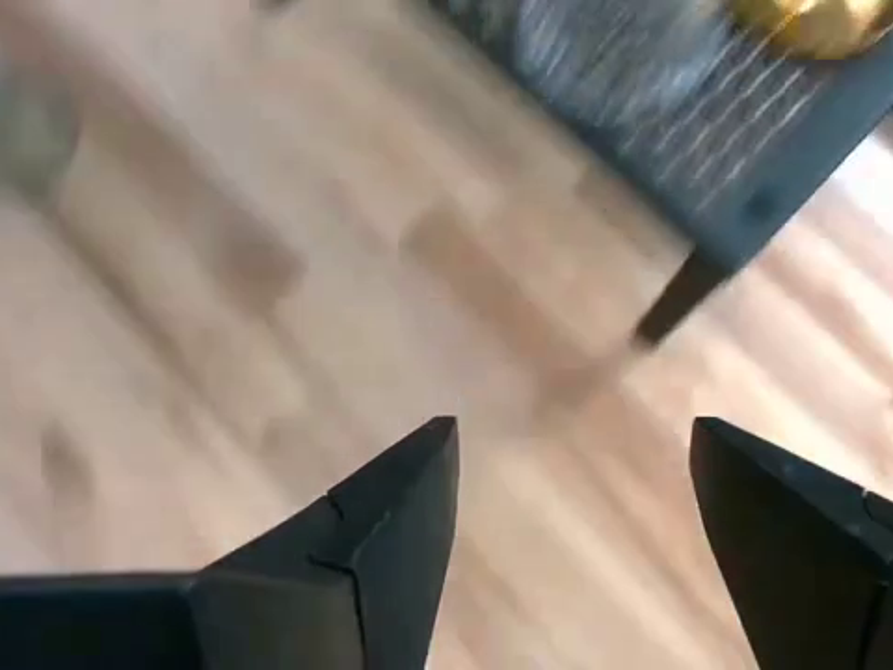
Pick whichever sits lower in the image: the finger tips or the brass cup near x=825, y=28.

the finger tips

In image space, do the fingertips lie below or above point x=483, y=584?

above

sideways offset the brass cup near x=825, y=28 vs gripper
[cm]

9.1 centimeters to the right

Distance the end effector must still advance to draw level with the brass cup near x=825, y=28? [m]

~0.135 meters

